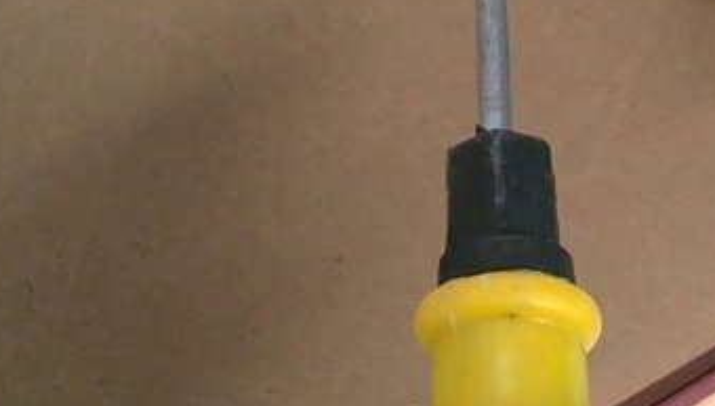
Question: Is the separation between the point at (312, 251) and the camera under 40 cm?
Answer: Yes.

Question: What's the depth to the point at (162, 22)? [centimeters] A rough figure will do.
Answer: 15 cm.

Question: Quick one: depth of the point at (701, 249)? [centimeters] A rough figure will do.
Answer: 16 cm.

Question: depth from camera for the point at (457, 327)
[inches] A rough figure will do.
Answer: 3 in.

